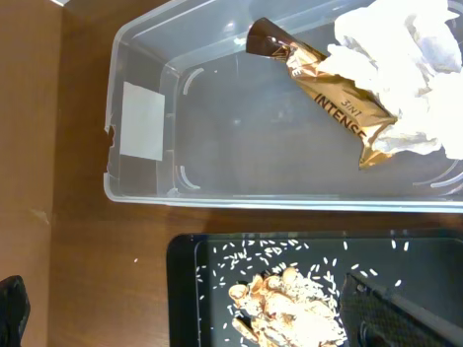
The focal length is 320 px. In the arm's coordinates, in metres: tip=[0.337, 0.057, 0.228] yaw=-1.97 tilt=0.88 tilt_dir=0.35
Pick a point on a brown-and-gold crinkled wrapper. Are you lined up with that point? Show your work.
Brown-and-gold crinkled wrapper: at (347, 102)
Spot straight below the gripper: (356, 249)
Gap right in the picture ≈ 0.007 m, after correcting for the viewing angle (in raw pixels, the point is left of the landing spot)
Gap up in the picture ≈ 0.120 m
Picture right, in the arm's axes = (cos(yaw), sin(yaw)) = (cos(-1.97), sin(-1.97)) = (-0.389, -0.921)
Picture up, in the arm's axes = (-sin(yaw), cos(yaw)) = (0.921, -0.389)
Move = gap right · picture right + gap up · picture up = 0.007 · (-0.389, -0.921) + 0.120 · (0.921, -0.389) = (0.108, -0.053) m
Target = tip + move = (0.337, 0.057) + (0.108, -0.053) = (0.445, 0.004) m
Length of the move = √(0.108² + (-0.053)²) = 0.120 m
Lined up (within 0.02 m)? 0.120 ≥ 0.02, so no
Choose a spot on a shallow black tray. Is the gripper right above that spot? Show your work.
Shallow black tray: at (449, 257)
Spot straight below the gripper: (356, 249)
Gap right in the picture ≈ 0.062 m
Gap up in the picture ≈ -0.002 m
Picture right, in the arm's axes = (cos(yaw), sin(yaw)) = (cos(-1.97), sin(-1.97)) = (-0.389, -0.921)
Picture up, in the arm's axes = (-sin(yaw), cos(yaw)) = (0.921, -0.389)
Move = gap right · picture right + gap up · picture up = 0.062 · (-0.389, -0.921) + (-0.002) · (0.921, -0.389) = (-0.026, -0.056) m
Target = tip + move = (0.337, 0.057) + (-0.026, -0.056) = (0.311, 0.001) m
Length of the move = √((-0.026)² + (-0.056)²) = 0.062 m
Lined up (within 0.02 m)? 0.062 ≥ 0.02, so no
